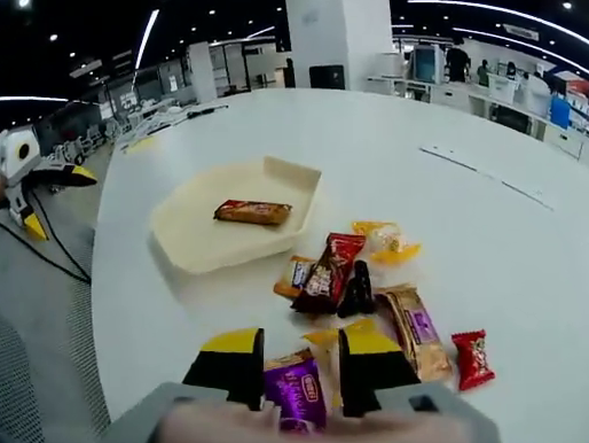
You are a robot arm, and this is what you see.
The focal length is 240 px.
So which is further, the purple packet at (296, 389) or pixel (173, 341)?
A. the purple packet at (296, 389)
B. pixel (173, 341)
B
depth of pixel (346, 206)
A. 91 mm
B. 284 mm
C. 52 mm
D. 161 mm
B
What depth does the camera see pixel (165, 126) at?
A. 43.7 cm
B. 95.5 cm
B
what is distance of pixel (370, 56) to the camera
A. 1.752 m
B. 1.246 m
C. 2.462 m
C
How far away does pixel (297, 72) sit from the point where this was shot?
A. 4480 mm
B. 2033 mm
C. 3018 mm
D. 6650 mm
C
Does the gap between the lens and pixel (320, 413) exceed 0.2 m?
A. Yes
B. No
B
